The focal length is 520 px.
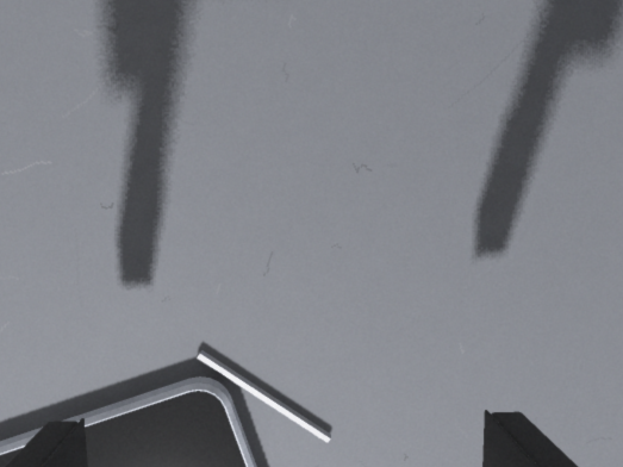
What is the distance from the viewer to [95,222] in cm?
15.6

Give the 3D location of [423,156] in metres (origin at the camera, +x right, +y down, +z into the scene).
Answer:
(0.035, -0.024, 0.165)

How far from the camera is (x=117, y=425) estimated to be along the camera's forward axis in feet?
0.51

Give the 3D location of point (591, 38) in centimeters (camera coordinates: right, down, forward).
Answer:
(8.6, -6.0, 16.7)

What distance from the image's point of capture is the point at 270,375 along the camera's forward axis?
16.9 centimetres

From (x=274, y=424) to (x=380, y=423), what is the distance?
0.04 metres

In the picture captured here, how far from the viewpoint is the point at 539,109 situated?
0.17 m

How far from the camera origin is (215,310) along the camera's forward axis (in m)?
0.16

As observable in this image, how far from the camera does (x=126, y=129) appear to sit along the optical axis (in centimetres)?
15.4

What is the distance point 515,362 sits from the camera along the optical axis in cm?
17.8

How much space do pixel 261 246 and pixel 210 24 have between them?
2.67 inches

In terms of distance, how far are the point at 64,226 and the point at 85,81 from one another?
44 mm

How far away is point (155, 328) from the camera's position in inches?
6.39

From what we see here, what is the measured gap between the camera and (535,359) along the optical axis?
0.18m

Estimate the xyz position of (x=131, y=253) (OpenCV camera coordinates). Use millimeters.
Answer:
(-57, 6, 158)
